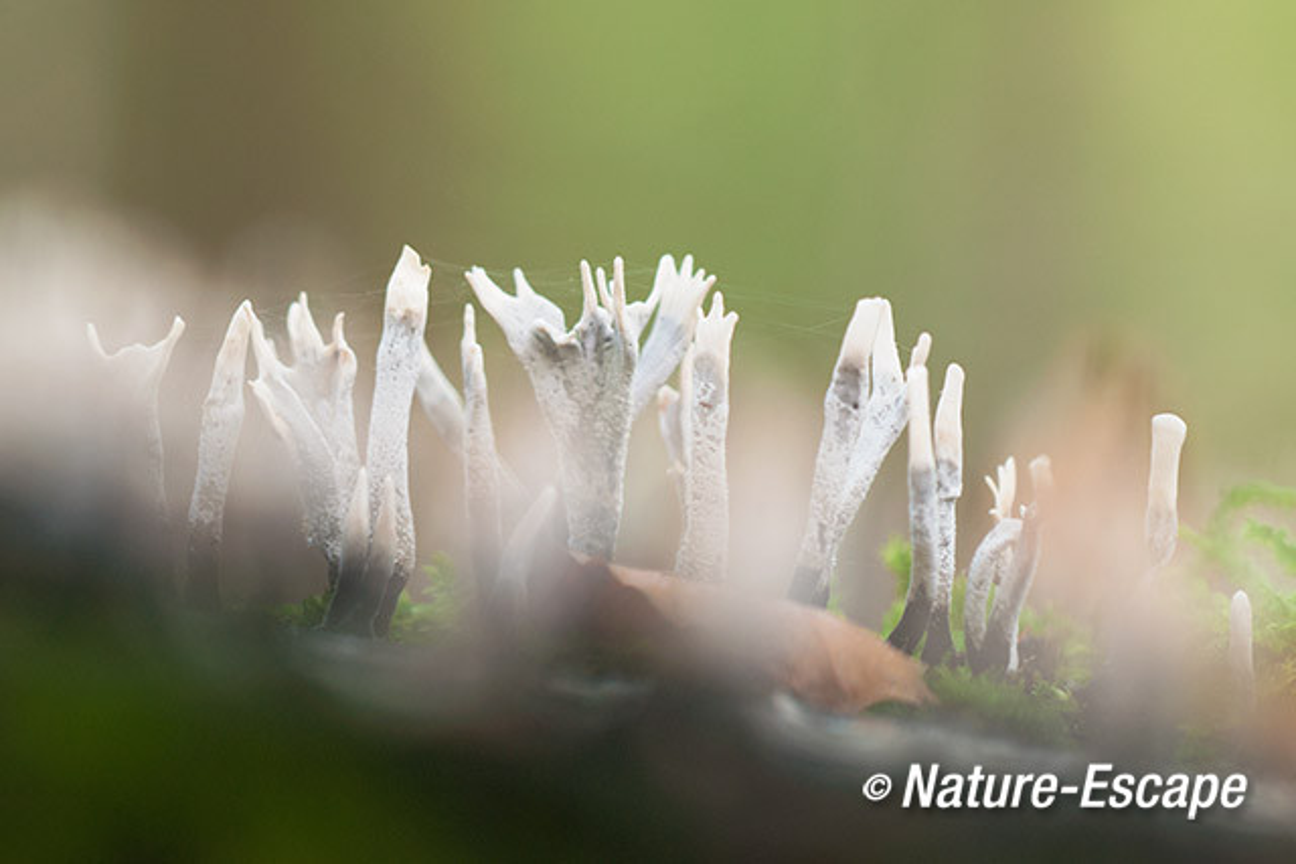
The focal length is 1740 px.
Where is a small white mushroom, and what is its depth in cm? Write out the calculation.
Pixel: (397, 413)
Opposite edges: (385, 632), (406, 247)
Apparent span = √((406 - 385)² + (632 - 247)²) = 386 px
True span ≈ 4.3 cm
Depth = focal length × true span / apparent span = 1740 × 4.3 / 386 = 19.4 cm
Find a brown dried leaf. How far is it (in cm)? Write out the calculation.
Pixel: (748, 636)
Opposite edges: (565, 583), (930, 693)
Apparent span = √((930 - 565)² + (693 - 583)²) = 381 px
True span ≈ 3.8 cm
Depth = focal length × true span / apparent span = 1740 × 3.8 / 381 = 17.4 cm
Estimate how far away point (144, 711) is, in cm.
15.9
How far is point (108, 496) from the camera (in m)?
0.184
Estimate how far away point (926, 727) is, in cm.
17.4
